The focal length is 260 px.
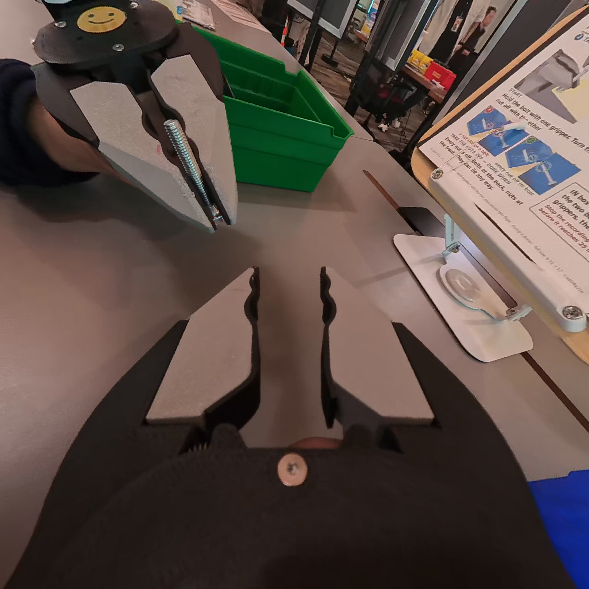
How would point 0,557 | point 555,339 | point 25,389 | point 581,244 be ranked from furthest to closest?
point 555,339 > point 581,244 > point 25,389 > point 0,557

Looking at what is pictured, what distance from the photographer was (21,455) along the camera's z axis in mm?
138

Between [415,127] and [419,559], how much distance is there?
5.41m

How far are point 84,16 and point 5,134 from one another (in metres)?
0.12

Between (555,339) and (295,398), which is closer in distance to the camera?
(295,398)

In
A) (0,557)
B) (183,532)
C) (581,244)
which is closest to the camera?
(183,532)

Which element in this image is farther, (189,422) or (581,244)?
(581,244)

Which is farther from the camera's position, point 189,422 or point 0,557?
point 0,557

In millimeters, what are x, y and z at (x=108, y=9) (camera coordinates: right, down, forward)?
(-105, -161, 142)

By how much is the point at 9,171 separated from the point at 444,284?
500 mm

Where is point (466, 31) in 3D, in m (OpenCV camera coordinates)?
(2.394, -3.663, 3.602)

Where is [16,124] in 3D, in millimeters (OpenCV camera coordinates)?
(-205, -125, 185)

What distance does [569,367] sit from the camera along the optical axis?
1.311 feet

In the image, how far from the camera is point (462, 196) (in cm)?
28.4

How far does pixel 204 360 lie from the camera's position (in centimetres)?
7.7

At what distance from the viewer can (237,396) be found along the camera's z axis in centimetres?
6.8

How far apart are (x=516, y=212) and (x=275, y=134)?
27.7 centimetres

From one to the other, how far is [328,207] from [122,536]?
1.371 ft

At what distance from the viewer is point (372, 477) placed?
0.05m

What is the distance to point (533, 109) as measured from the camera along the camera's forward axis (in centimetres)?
27.8

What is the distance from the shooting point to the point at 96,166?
0.693ft

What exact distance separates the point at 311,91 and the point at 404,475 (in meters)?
0.50

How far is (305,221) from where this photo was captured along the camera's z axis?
366 mm
